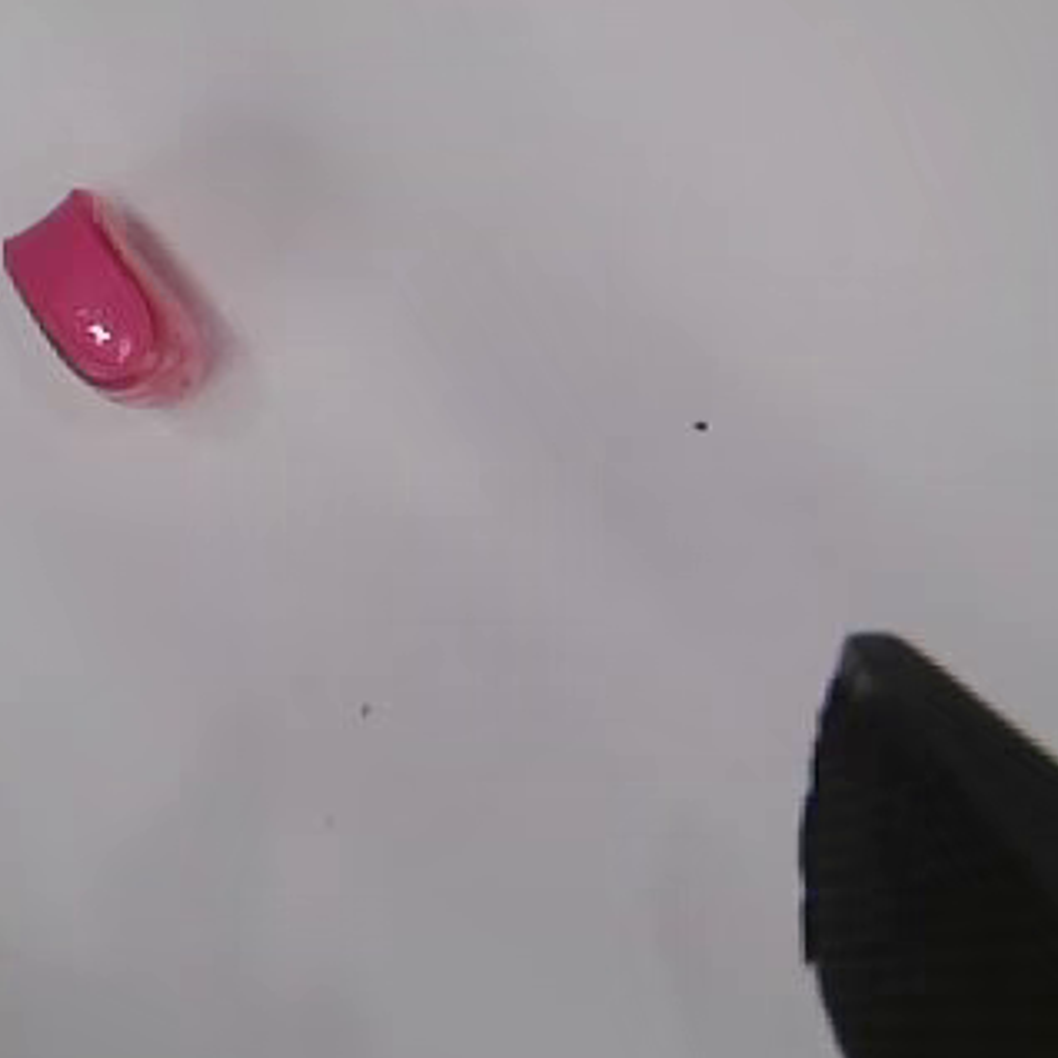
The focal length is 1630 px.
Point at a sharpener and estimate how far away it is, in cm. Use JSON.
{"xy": [104, 301], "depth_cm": 27.2}
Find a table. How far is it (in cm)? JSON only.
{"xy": [823, 111], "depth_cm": 30.0}
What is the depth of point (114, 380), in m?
0.272
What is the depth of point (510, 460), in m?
0.302
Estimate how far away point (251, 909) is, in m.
0.302
